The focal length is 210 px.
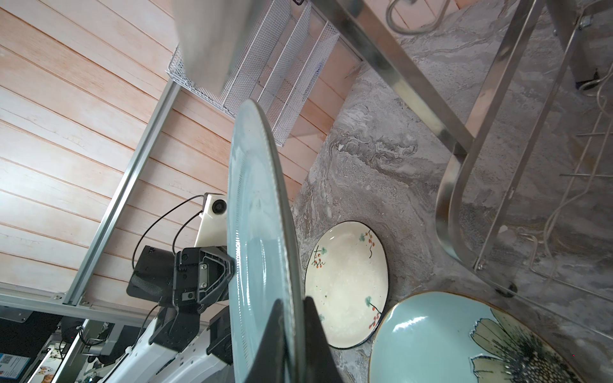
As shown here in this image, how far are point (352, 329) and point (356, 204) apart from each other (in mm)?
215

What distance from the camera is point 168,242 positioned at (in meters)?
0.652

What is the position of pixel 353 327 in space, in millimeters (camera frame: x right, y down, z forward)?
(94, 205, 338)

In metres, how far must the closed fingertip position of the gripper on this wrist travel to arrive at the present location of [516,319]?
0.234

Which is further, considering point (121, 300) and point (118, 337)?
point (118, 337)

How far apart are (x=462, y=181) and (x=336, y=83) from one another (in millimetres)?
622

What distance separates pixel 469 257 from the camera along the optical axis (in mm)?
180

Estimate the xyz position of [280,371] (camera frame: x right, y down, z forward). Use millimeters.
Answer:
(-4, 47, 59)

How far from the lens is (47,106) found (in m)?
0.496

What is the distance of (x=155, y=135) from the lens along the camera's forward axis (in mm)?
561

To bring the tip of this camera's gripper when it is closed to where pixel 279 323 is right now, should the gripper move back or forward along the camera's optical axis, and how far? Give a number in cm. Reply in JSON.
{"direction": "back", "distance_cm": 2.2}

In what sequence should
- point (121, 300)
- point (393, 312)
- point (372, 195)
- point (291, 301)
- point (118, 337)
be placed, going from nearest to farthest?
point (291, 301), point (393, 312), point (372, 195), point (121, 300), point (118, 337)

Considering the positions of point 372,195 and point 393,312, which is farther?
point 372,195

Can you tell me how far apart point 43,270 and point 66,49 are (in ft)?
1.714

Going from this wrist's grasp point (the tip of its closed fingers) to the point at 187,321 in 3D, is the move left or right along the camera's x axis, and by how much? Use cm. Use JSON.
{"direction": "left", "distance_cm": 16.6}

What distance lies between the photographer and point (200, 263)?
0.290m

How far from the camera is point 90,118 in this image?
1.739 ft

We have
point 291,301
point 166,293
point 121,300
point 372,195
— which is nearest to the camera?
point 291,301

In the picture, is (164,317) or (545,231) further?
(164,317)

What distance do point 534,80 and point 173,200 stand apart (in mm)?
776

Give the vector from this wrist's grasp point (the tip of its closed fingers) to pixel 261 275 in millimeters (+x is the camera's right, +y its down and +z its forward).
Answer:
(-24, 8, 62)

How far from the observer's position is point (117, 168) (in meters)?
0.570

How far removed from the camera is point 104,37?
508 mm

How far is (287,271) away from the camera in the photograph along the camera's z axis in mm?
77

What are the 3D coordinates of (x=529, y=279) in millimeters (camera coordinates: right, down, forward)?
(234, 84, 213)

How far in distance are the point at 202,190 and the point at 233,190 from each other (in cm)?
50.4

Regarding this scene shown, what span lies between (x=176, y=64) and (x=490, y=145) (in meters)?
0.610
